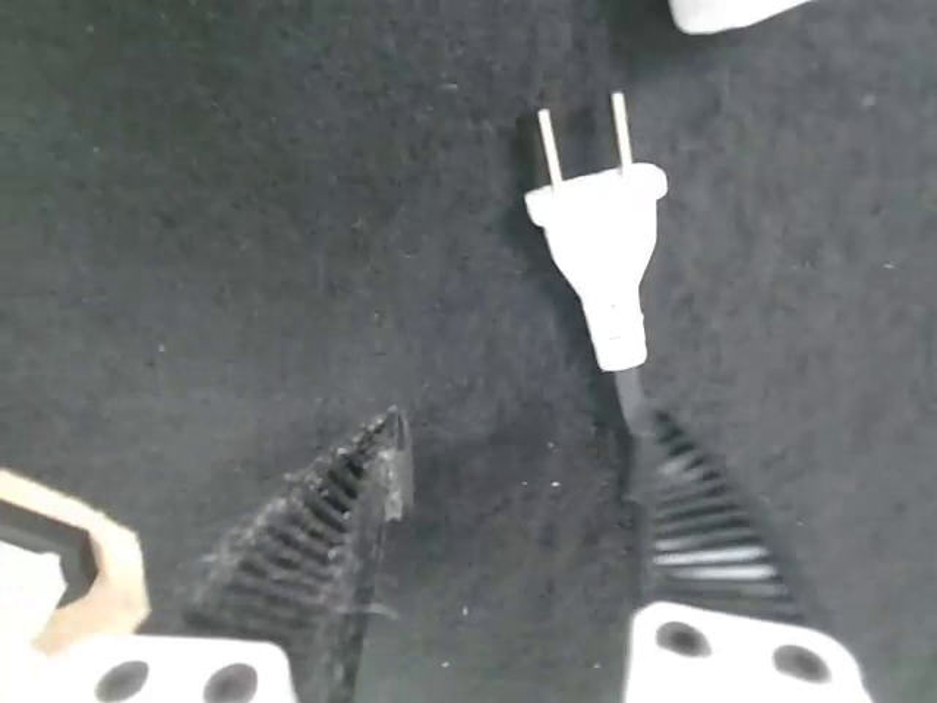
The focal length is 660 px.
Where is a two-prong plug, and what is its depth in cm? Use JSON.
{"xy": [599, 242], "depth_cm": 12.4}
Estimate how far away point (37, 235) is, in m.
0.12
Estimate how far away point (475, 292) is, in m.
0.13
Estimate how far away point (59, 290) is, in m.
0.12
